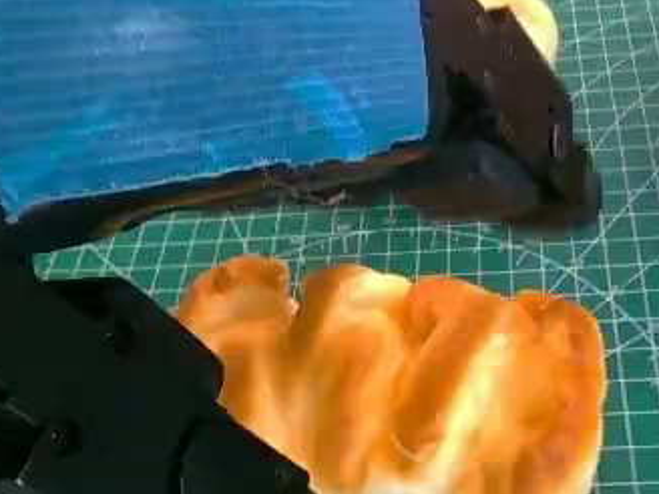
Operator: Quick one: depth of the loaf at (418,412)? No need to be exact.
Robot: Around 17 cm
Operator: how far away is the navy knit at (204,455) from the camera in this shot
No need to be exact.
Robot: No navy knit in this image
